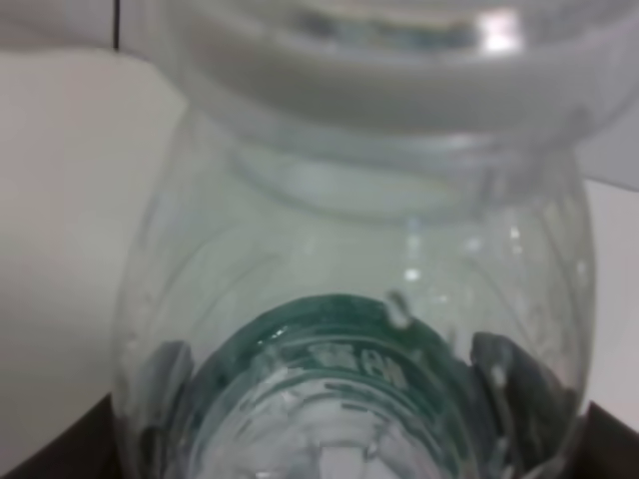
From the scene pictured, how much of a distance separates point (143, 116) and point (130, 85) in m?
0.024

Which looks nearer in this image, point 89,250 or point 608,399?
point 608,399

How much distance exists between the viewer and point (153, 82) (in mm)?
335

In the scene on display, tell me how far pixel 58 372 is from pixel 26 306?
31 mm

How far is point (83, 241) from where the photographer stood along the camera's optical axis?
0.254m

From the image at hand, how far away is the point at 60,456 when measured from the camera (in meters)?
0.084

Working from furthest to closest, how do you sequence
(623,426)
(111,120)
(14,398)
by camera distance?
(111,120)
(14,398)
(623,426)

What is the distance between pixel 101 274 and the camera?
24.6 centimetres

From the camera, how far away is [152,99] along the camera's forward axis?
325 mm

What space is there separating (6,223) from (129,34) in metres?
0.144

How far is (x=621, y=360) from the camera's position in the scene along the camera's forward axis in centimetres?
28.8

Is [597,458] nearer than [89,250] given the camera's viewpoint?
Yes

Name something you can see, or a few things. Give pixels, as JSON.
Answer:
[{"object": "bottle", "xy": [359, 259]}]

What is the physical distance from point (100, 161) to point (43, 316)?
85 millimetres

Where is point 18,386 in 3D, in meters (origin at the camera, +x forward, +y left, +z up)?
(0.208, 0.102, -0.050)

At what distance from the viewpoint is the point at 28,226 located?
25.0 centimetres

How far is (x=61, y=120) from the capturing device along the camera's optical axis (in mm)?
289

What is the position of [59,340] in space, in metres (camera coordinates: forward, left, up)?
(0.224, 0.096, -0.037)
